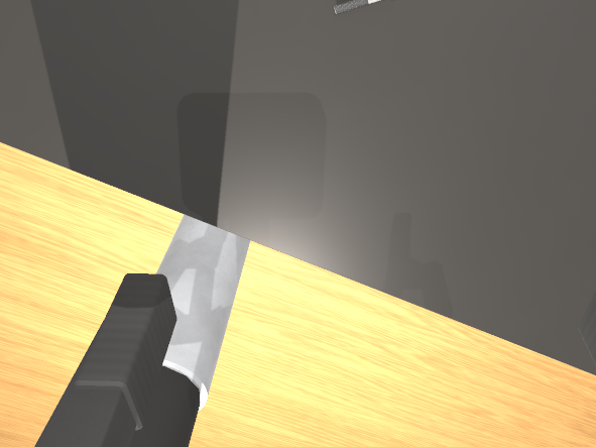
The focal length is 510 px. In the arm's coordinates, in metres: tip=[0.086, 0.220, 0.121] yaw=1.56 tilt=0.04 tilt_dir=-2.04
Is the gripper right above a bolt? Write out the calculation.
Bolt: at (352, 5)
Going straight down, the gripper lands at: (366, 8)
Error right in the picture ≈ -0.008 m
Error up in the picture ≈ 0.002 m
Picture right, in the arm's axes = (cos(yaw), sin(yaw)) = (cos(1.56), sin(1.56)) = (0.011, 1.000)
Picture up, in the arm's axes = (-sin(yaw), cos(yaw)) = (-1.000, 0.011)
Move = error right × picture right + error up × picture up = -0.008 × (0.011, 1.000) + 0.002 × (-1.000, 0.011) = (-0.002, -0.008) m
New position = tip + move = (0.086, 0.220) + (-0.002, -0.008) = (0.084, 0.212) m
Length of the move = √((-0.002)² + (-0.008)²) = 0.008 m
Lined up (within 0.02 m)? 0.008 < 0.02, so yes
